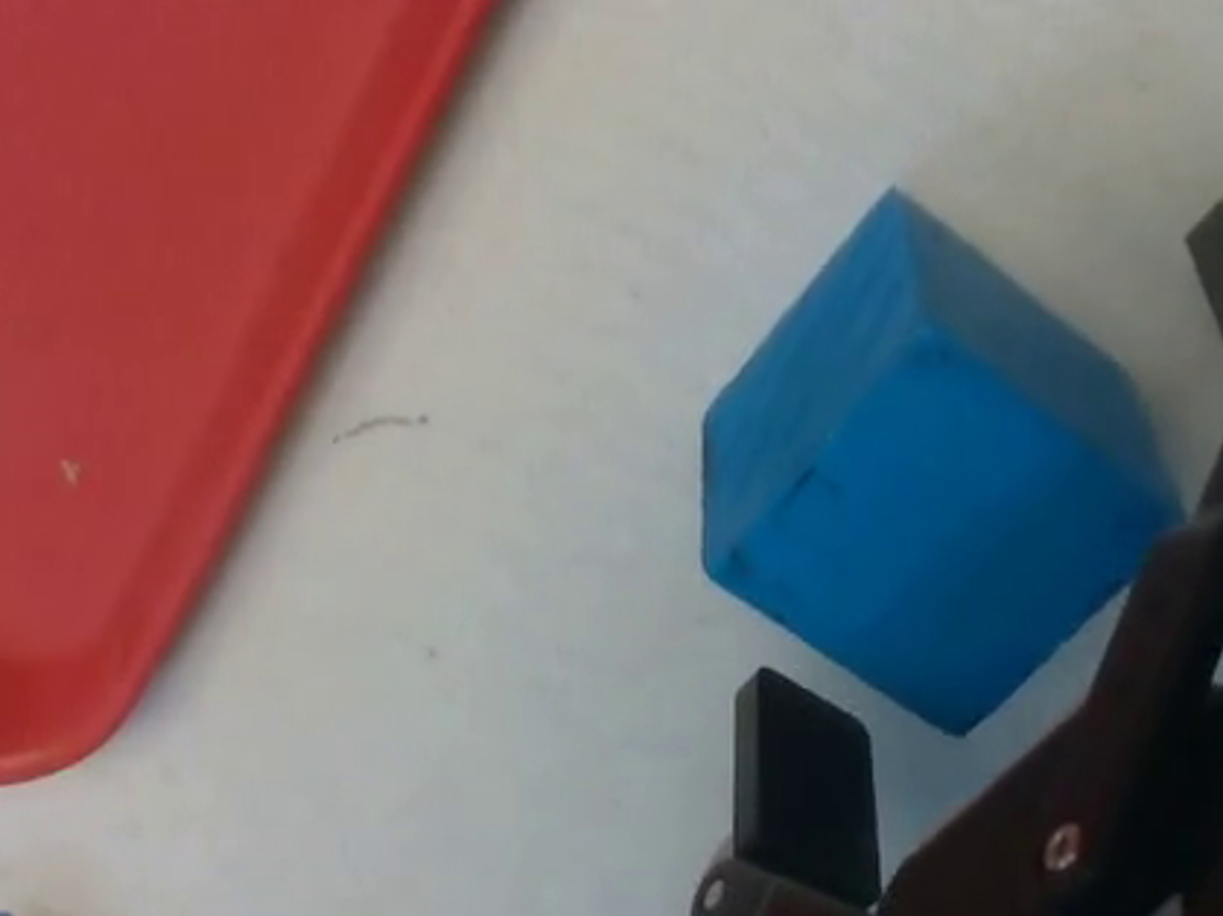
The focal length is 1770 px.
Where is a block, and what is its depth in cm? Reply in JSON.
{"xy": [929, 506], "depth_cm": 23.9}
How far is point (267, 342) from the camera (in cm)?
26.6
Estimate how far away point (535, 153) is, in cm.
25.8
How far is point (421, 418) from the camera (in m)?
0.283
